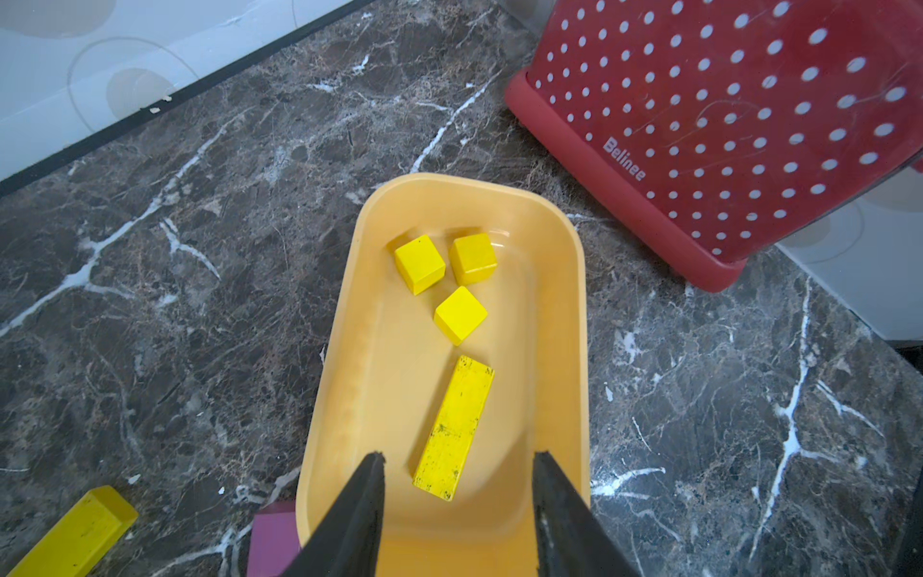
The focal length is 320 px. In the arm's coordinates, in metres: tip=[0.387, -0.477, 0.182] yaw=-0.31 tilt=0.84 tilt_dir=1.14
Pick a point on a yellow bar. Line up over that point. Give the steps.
Yellow bar: pixel (453, 426)
Spot straight below the gripper: (430, 441)
Error right in the image: about 0.016 m
Error up in the image: about 0.009 m
Image right, in the arm's axes = (cos(yaw), sin(yaw)) = (cos(-0.31), sin(-0.31)) = (0.952, -0.305)
Image up, in the arm's axes = (-sin(yaw), cos(yaw)) = (0.305, 0.952)
Move = error right * image right + error up * image up = 0.016 * (0.952, -0.305) + 0.009 * (0.305, 0.952) = (0.018, 0.004) m
Target = tip + move = (0.387, -0.477) + (0.018, 0.004) = (0.405, -0.473) m
Length of the move = sqrt(0.018^2 + 0.004^2) = 0.018 m
Lined up already (within 0.02 m)? 0.018 < 0.02, so yes
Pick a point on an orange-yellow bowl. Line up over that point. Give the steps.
Orange-yellow bowl: pixel (554, 349)
Spot straight below the gripper: (430, 441)
Error right in the image: about 0.092 m
Error up in the image: about 0.061 m
Image right, in the arm's axes = (cos(yaw), sin(yaw)) = (cos(-0.31), sin(-0.31)) = (0.952, -0.305)
Image up, in the arm's axes = (-sin(yaw), cos(yaw)) = (0.305, 0.952)
Move = error right * image right + error up * image up = 0.092 * (0.952, -0.305) + 0.061 * (0.305, 0.952) = (0.106, 0.030) m
Target = tip + move = (0.387, -0.477) + (0.106, 0.030) = (0.493, -0.447) m
Length of the move = sqrt(0.106^2 + 0.030^2) = 0.110 m
Lined up already (within 0.02 m)? 0.110 >= 0.02, so no
